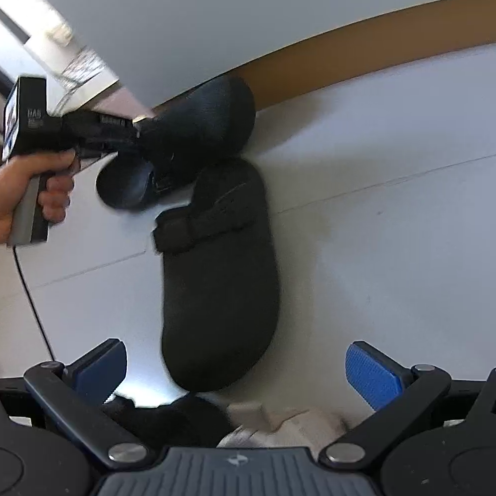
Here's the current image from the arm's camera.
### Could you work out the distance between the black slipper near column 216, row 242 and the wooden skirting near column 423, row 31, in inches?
15.8 inches.

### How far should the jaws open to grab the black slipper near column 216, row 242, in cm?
11.2 centimeters.

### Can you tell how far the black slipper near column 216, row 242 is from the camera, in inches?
14.1 inches.

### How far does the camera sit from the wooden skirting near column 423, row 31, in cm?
38.9 centimeters.

